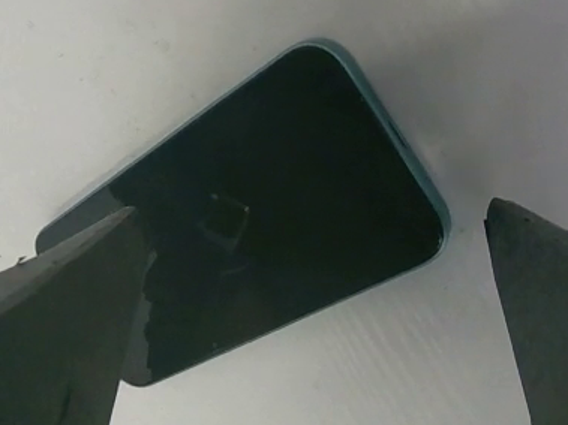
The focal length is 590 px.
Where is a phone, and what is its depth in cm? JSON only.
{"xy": [288, 199], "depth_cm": 17.3}
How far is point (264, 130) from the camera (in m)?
0.171
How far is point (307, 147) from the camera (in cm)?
16.6
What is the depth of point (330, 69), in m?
0.157
